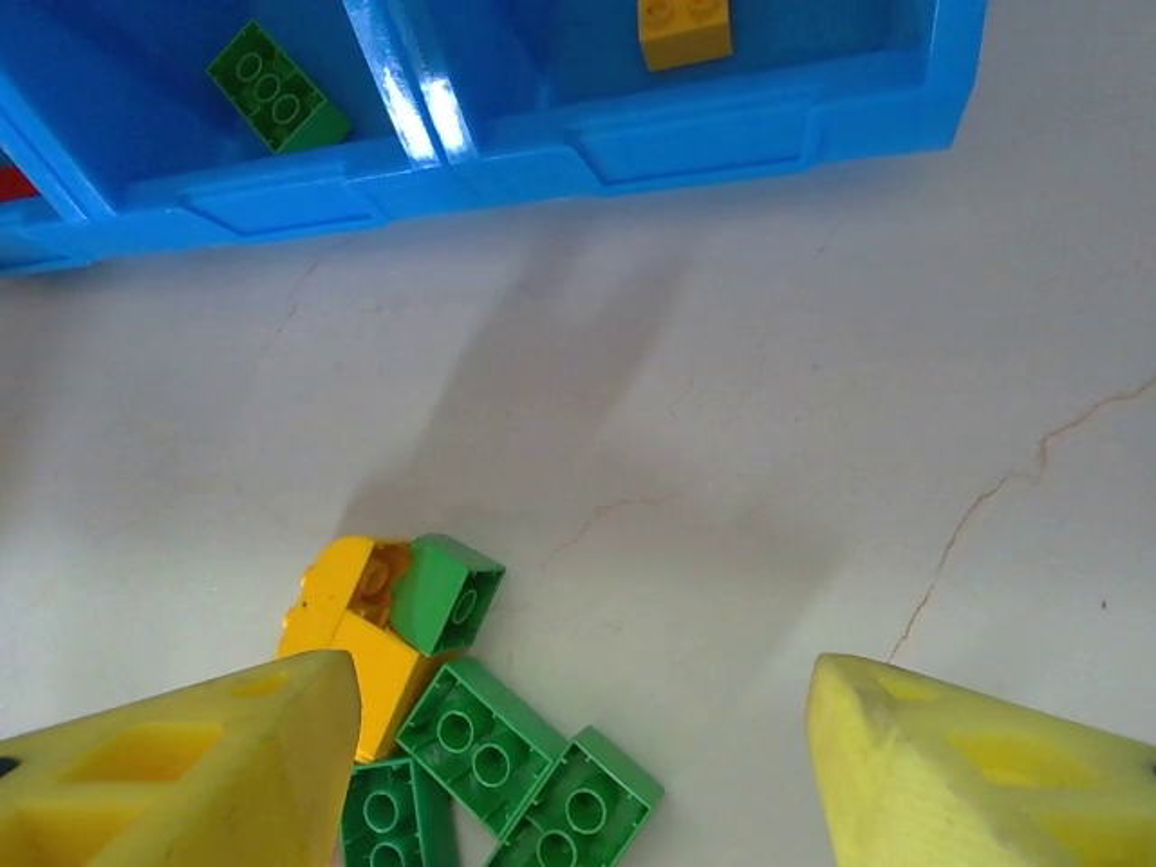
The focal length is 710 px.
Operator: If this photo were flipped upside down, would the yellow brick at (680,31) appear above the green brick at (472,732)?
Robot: no
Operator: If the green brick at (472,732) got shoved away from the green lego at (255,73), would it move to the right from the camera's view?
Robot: yes
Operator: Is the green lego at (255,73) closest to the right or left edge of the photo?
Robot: left
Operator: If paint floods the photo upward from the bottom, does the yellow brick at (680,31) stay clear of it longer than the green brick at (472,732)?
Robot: yes
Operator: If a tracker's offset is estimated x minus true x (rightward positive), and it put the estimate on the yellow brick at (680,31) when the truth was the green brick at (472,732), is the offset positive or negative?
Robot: positive
